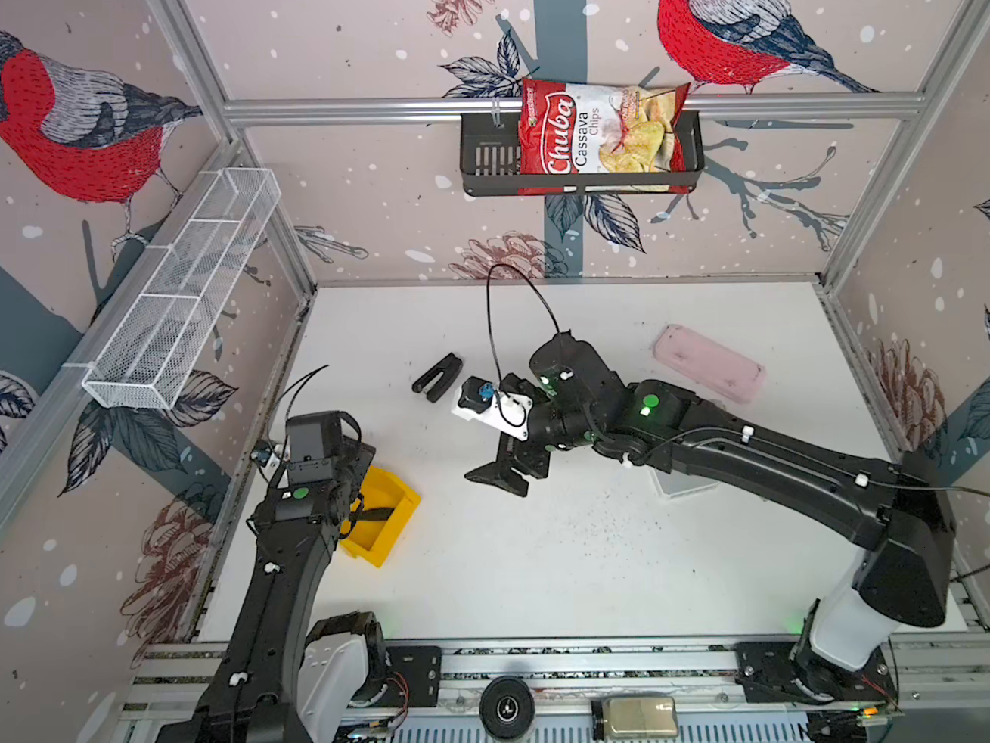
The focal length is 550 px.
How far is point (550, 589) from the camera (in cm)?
82.5
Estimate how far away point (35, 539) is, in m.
0.634
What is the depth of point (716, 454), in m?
0.500
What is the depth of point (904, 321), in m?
1.121
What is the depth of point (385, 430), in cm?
99.7
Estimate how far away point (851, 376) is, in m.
1.077
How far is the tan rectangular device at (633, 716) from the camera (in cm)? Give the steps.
Opposite edges: (590, 719), (676, 714)
Actual size ≈ 10.7 cm
Apparent size = √((676 − 590)² + (719 − 714)²) = 86 px
Depth = focal length × actual size ÷ apparent size = 550 × 10.7 ÷ 86 = 68.4 cm
